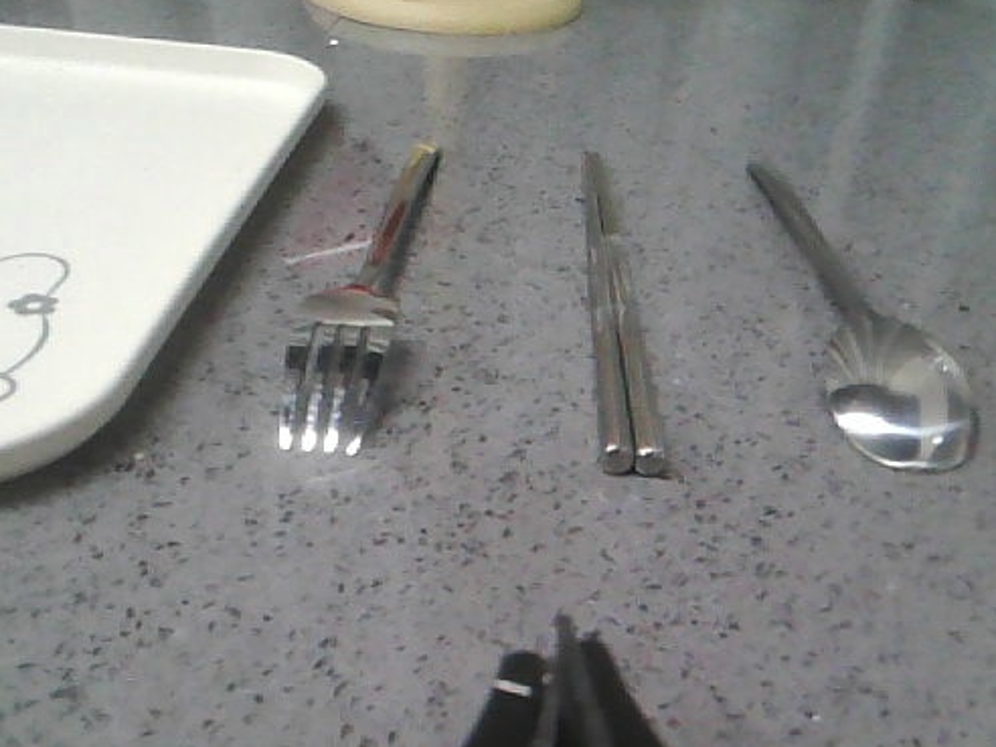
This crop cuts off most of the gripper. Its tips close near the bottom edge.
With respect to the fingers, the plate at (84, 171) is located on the left.
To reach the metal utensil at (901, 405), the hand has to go right.
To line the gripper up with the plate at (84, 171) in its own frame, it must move 1.7 inches up.
